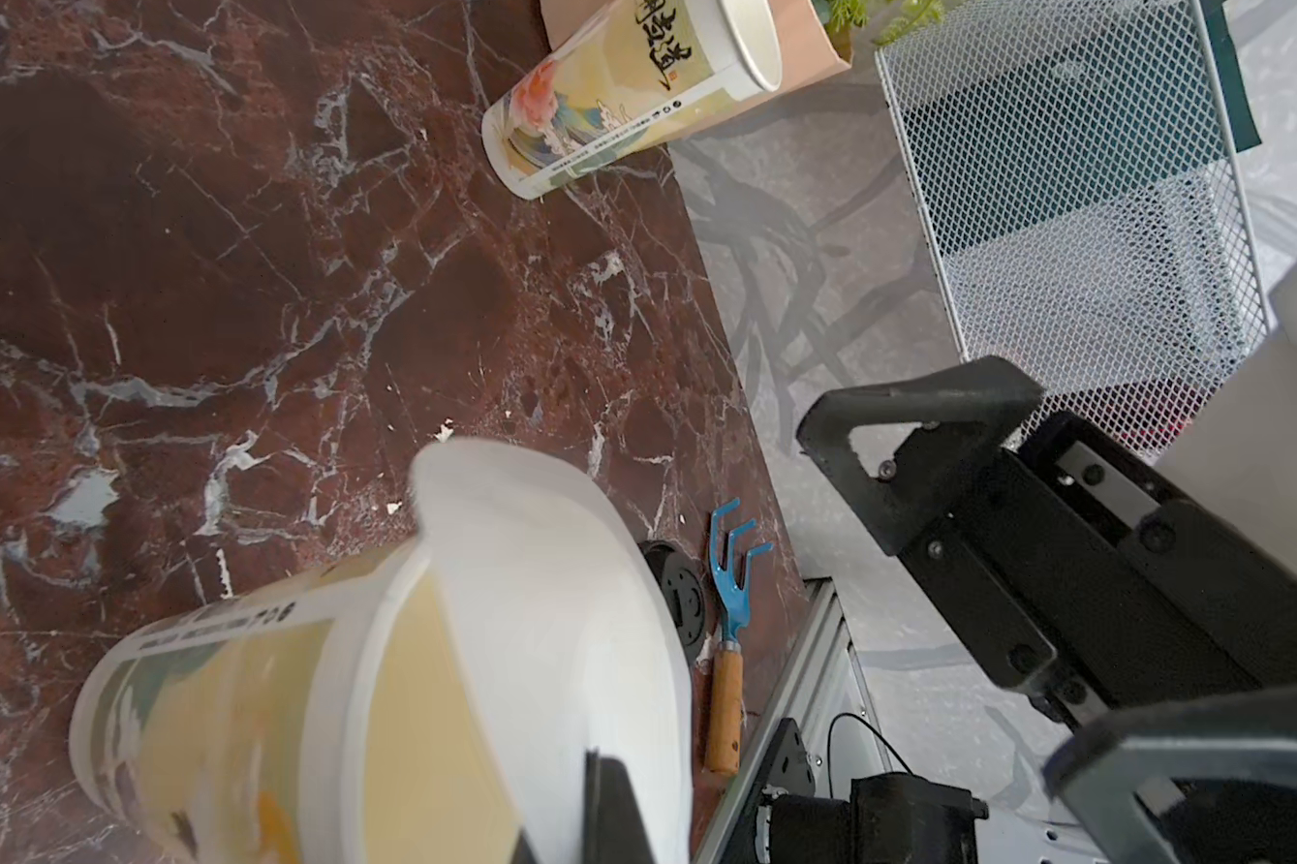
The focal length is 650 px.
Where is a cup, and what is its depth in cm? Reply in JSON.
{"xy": [674, 53], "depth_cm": 33.8}
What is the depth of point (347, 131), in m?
0.334
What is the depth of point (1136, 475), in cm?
18.9
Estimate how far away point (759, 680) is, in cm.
56.8
